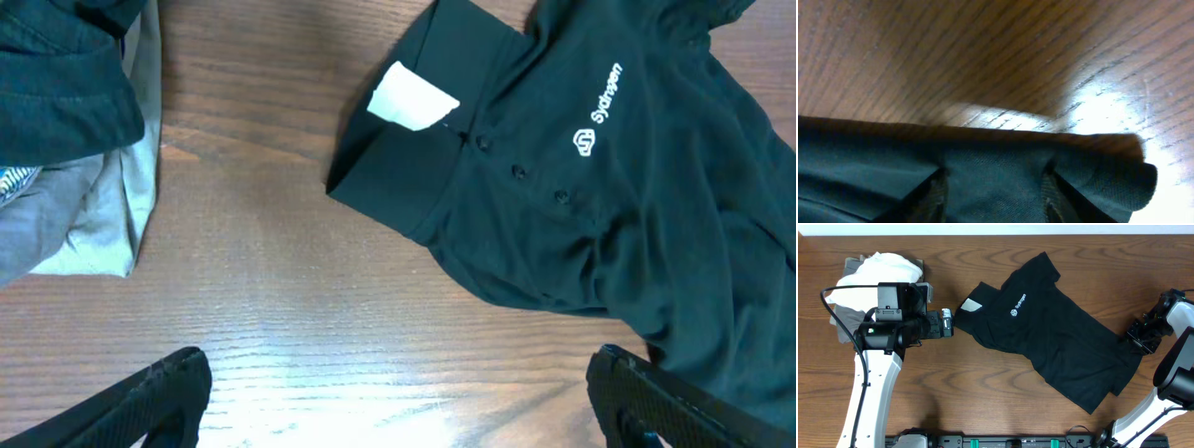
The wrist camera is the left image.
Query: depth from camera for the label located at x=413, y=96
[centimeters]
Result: 31.2 cm
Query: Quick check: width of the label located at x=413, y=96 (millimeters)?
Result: 53 mm
